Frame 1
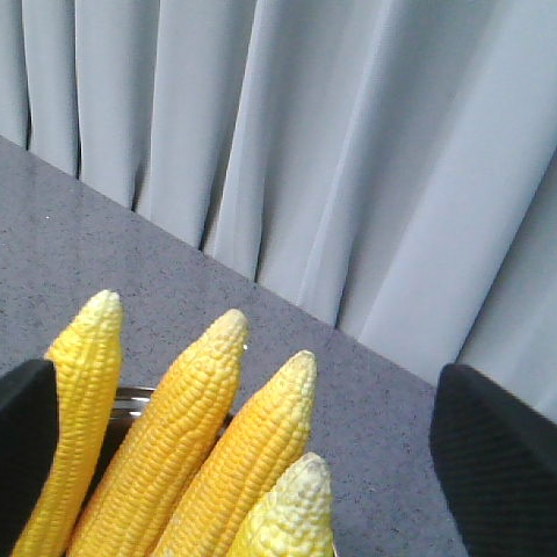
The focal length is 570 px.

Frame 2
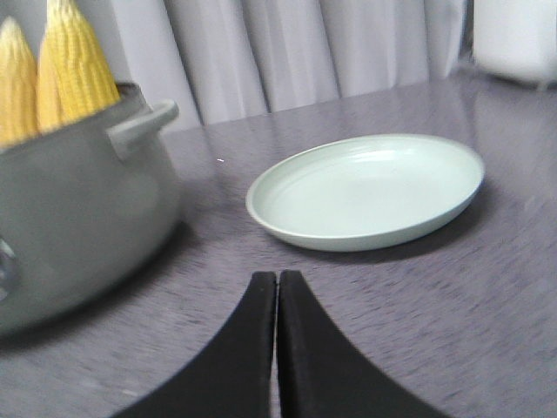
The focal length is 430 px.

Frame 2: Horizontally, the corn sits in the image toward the left.
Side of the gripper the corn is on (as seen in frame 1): left
